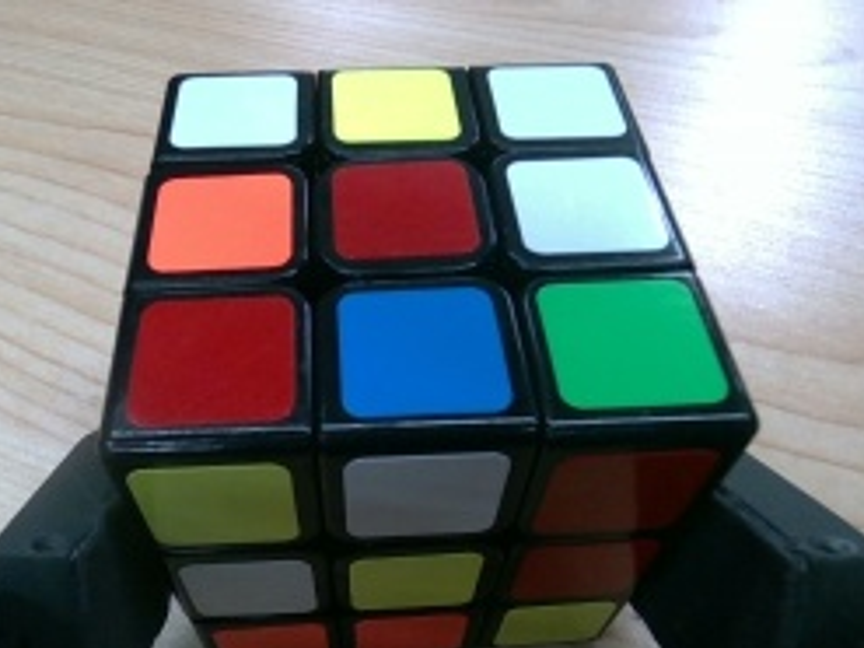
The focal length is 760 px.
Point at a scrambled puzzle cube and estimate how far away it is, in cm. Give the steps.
Position in the image: (432, 418)
Opposite edges: (114, 373), (730, 353)
Size in the image = sqrt((730 - 114)**2 + (373 - 353)**2) = 616 px
Real size ~ 5.2 cm
Depth = focal length * real size / size in the image = 760 * 5.2 / 616 = 6.4 cm
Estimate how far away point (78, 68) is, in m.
0.202
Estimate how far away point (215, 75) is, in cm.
8.6
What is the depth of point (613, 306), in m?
0.066
